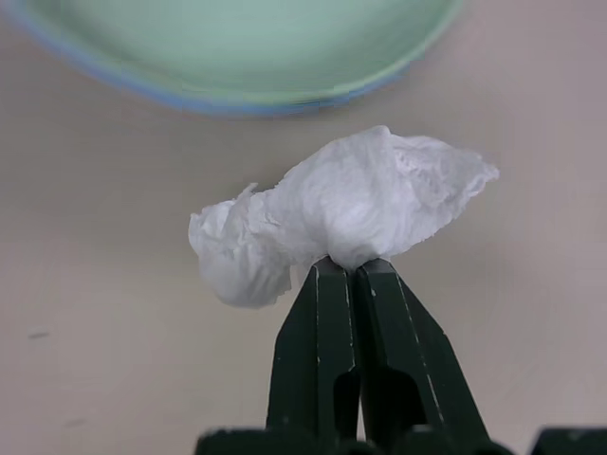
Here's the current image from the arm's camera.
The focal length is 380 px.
<question>In the actual world, pixel <357, 225> is how far from pixel <301, 213>?</question>
<answer>14 mm.</answer>
<question>Which one is more distant from the lens: pixel <293, 49> or the crumpled white paper at <346, 204>?
[a] the crumpled white paper at <346, 204>
[b] pixel <293, 49></question>
<answer>b</answer>
<question>Give the depth of pixel <357, 225> relative to the camera.
[a] 86 mm
[b] 28 mm
[c] 16 mm
[d] 49 mm</question>
<answer>a</answer>
<question>depth of pixel <369, 174>
[a] 91 mm
[b] 21 mm
[c] 193 mm
[d] 43 mm</question>
<answer>a</answer>
<question>distance camera pixel <361, 191>
[a] 560 mm
[b] 304 mm
[c] 165 mm
[d] 89 mm</question>
<answer>d</answer>
<question>Distance of pixel <301, 213> from camera < 170 mm?
[a] No
[b] Yes</question>
<answer>b</answer>
